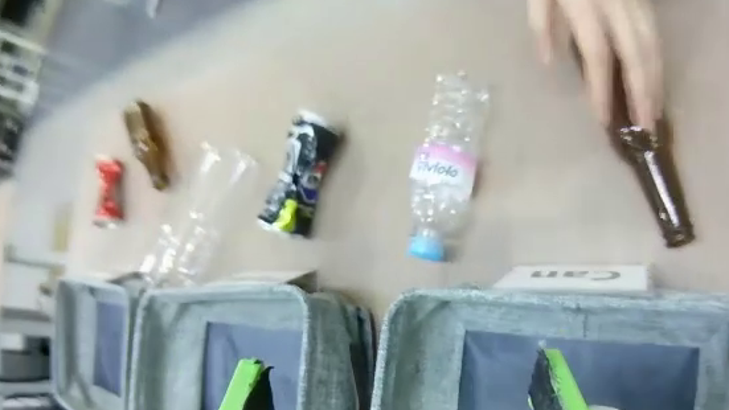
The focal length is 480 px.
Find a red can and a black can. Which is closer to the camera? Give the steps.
Red can: pixel (106, 189), depth ≈ 72.4 cm
Black can: pixel (300, 173), depth ≈ 49.2 cm
Compare the depths: 49.2 < 72.4
Closer: black can
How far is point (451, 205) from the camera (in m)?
0.41
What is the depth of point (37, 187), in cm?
301.6
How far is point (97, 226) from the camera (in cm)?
79.5
